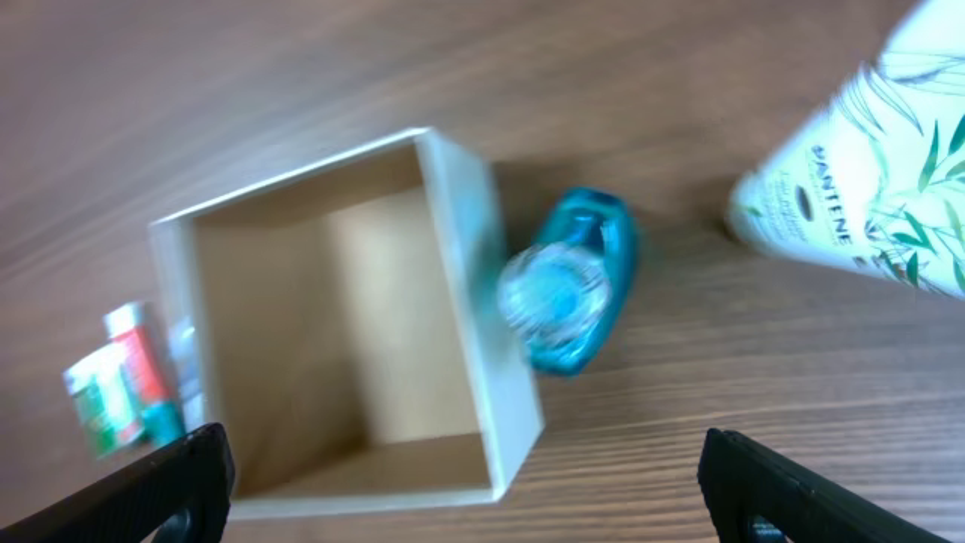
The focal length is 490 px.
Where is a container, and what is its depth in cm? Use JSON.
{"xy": [329, 266], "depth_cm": 38.1}
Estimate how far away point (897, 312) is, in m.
0.27
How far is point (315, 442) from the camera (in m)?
0.38
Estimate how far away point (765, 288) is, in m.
0.29
